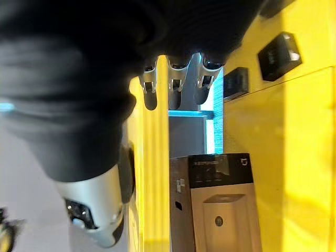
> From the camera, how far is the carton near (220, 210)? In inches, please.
About 21.4 in.
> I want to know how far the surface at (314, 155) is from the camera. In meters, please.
The depth is 0.402 m.
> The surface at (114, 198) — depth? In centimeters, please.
Roughly 9.6 cm.
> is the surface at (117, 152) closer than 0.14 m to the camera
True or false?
true
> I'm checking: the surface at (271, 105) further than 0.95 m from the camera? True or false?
false
